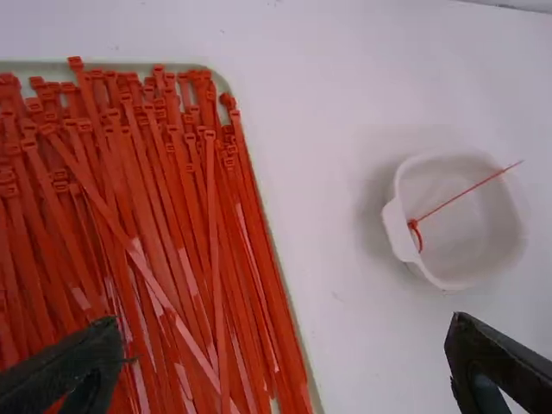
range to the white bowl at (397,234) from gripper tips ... 9.6 inches
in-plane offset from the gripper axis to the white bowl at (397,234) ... Right: 4.2 inches, then down: 3.4 inches
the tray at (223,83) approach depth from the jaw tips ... 10.7 inches
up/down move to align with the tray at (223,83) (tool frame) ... Up: 1.6 inches
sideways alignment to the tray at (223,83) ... Left: 2.3 inches
